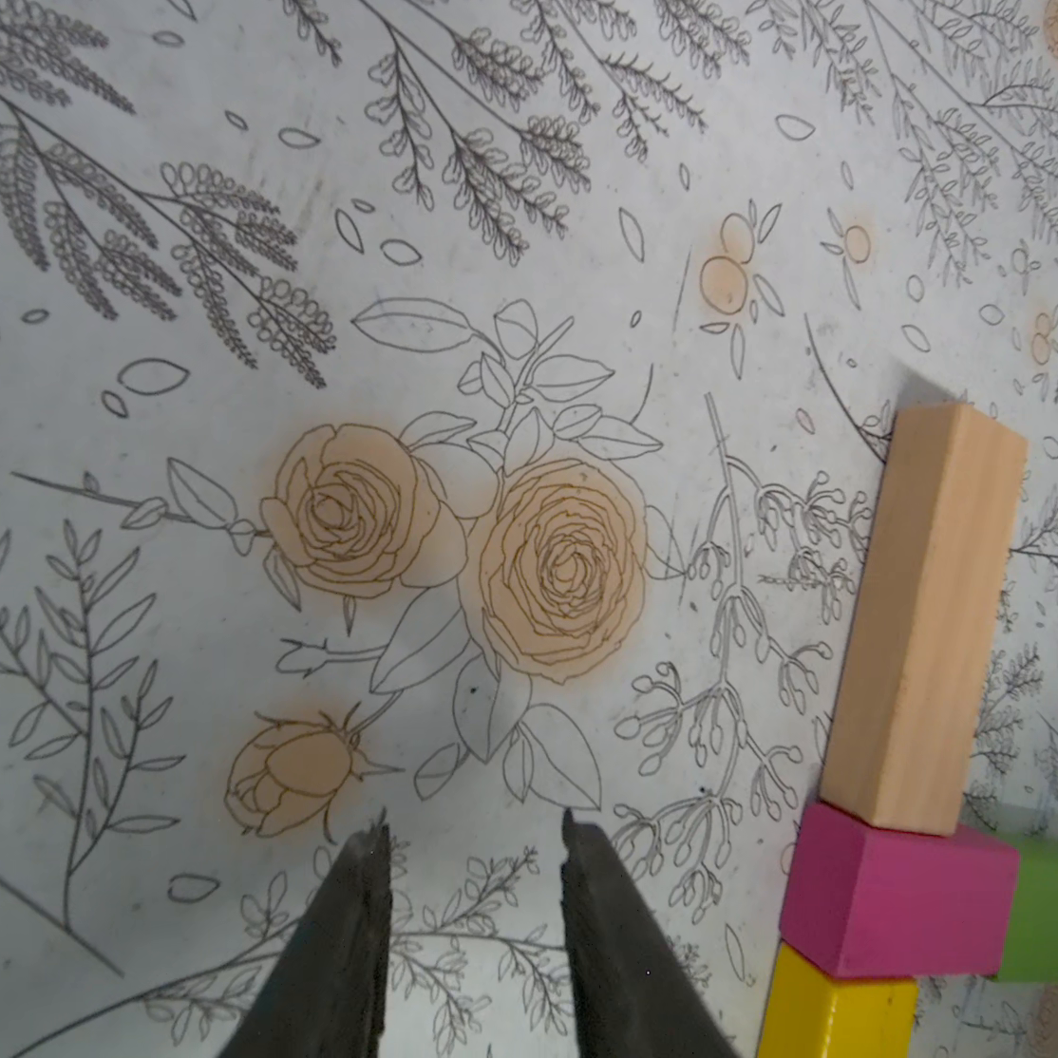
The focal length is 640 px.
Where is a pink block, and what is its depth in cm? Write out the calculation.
Location: (895, 901)
Endpoints: (886, 976), (909, 833)
Size in pixels = √((909 − 886)² + (976 − 833)²) = 145 px
Actual size ≈ 2.9 cm
Depth = focal length × actual size / size in pixels = 640 × 2.9 / 145 = 12.8 cm
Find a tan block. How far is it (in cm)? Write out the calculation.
Location: (926, 609)
Endpoints: (856, 603), (994, 630)
Size in pixels = √((994 − 856)² + (630 − 603)²) = 141 px
Actual size ≈ 3.1 cm
Depth = focal length × actual size / size in pixels = 640 × 3.1 / 141 = 14.1 cm
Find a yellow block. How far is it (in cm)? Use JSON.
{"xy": [825, 1016], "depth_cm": 13.3}
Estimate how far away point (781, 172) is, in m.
0.136
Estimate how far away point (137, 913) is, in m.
0.091
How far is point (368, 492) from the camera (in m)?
0.103
